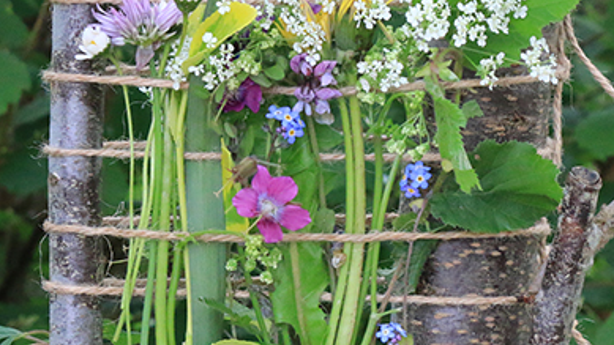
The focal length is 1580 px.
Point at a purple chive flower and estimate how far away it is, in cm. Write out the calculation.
Position in the image: (139, 22)
Opposite edges: (93, 14), (172, 29)
Apparent size = √((172 - 93)² + (29 - 14)²) = 80 px
Physical size ≈ 3.1 cm
Distance = focal length × physical size / apparent size = 1580 × 3.1 / 80 = 61.2 cm
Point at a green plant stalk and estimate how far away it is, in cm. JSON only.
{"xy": [202, 252], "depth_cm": 62.7}
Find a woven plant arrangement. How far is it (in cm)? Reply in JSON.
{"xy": [321, 161], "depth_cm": 63.3}
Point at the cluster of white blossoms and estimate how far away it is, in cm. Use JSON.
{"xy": [486, 3], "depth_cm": 60.7}
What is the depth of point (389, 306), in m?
0.656
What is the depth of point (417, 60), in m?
0.618
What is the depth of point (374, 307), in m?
0.634
